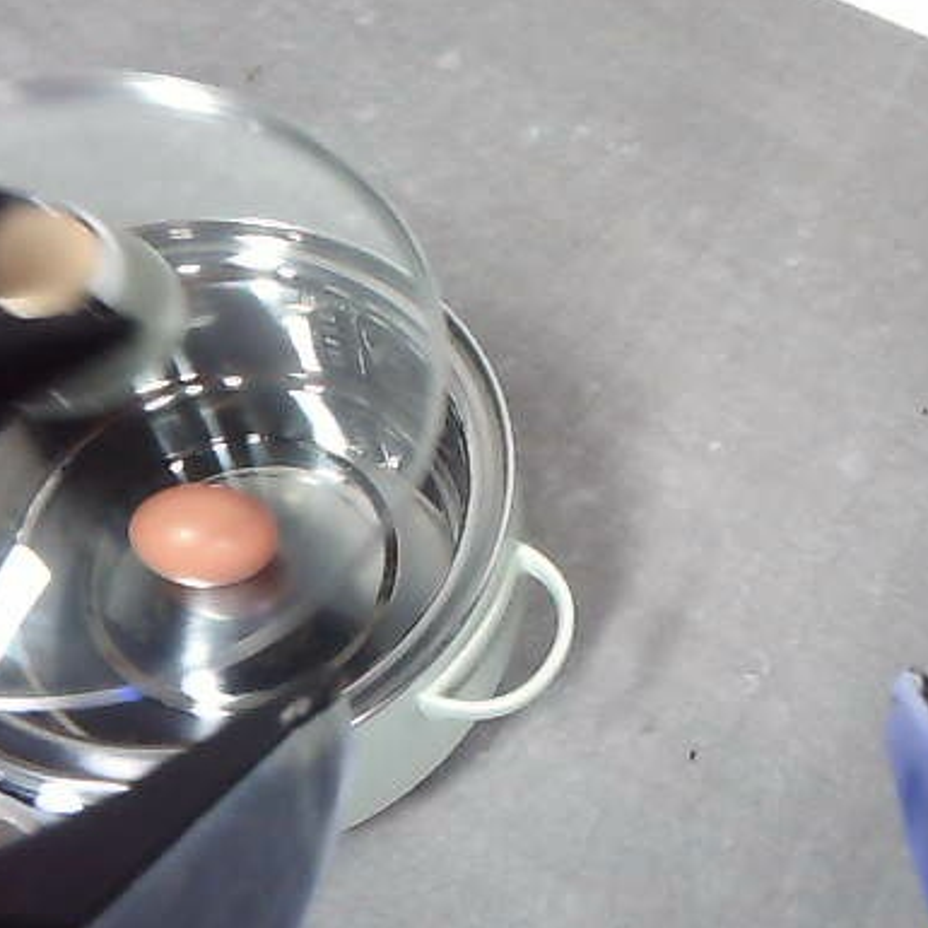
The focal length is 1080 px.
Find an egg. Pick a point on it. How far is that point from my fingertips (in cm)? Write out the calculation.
Where the fingertips would meet: at (623, 695), depth: about 13.4 cm
Egg: at (201, 536), depth: about 43.8 cm
Forward = object depth - fingertip depth = 43.8 - 13.4 = 30.4 cm
Right of the fingertips: about -17.0 cm
Down from the fingertips: about -0.6 cm
Total distance = sqrt(forward^2 + right^2 + down^2) = sqrt(30.4^2 + (-17.0)^2 + (-0.6)^2) = 34.8 cm
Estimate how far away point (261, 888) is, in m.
0.102
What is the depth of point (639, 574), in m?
0.543
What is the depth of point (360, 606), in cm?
49.4
